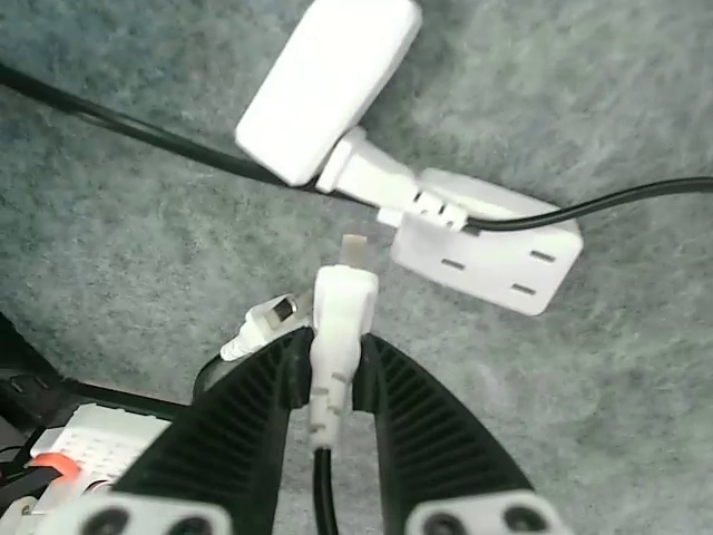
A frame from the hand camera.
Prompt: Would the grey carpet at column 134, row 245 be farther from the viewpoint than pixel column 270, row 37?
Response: yes

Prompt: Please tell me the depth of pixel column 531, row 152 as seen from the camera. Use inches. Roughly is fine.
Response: roughly 6 inches

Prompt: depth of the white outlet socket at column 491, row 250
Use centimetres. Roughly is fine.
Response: roughly 14 centimetres

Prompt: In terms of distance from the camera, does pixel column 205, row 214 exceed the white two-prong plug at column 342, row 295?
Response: yes

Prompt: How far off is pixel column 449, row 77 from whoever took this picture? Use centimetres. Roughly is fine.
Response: roughly 14 centimetres

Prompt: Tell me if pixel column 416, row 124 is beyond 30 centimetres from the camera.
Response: no

